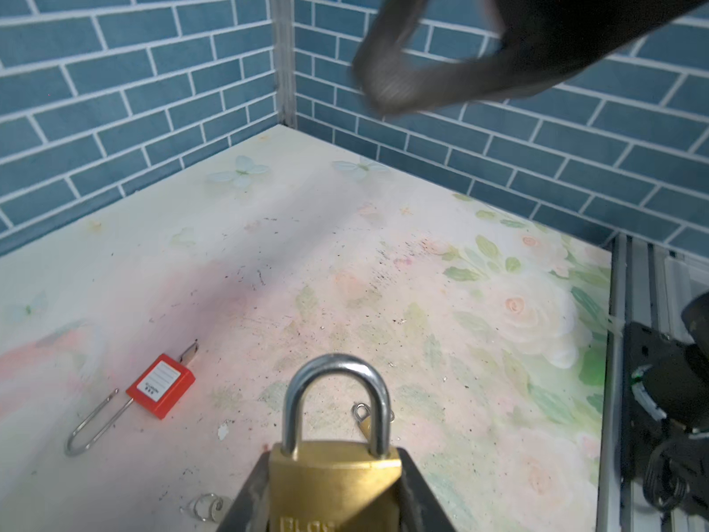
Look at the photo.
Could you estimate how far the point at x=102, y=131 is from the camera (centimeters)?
Depth: 45.0 centimeters.
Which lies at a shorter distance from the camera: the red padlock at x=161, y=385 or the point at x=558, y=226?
The red padlock at x=161, y=385 is closest.
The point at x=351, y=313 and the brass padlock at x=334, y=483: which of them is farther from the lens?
The point at x=351, y=313 is farther.
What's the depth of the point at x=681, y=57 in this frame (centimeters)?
Approximately 44.2 centimeters.
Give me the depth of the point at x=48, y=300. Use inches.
Around 13.1 inches.
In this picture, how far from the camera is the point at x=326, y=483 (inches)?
Approximately 2.9 inches.
